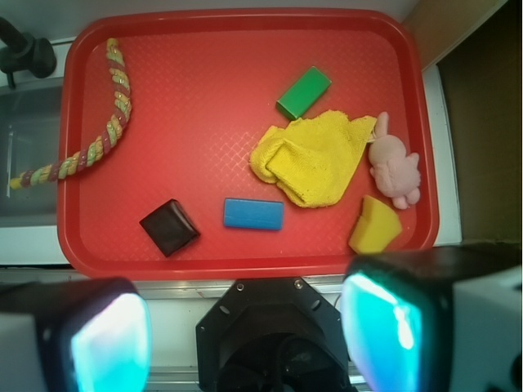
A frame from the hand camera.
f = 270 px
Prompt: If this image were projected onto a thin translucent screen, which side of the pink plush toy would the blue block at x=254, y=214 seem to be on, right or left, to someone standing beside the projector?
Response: left

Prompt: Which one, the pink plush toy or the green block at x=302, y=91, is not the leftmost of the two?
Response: the pink plush toy

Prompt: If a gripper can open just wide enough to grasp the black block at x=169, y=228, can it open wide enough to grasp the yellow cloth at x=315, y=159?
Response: no

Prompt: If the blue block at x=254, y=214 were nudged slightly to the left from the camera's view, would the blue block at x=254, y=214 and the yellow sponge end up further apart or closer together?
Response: further apart

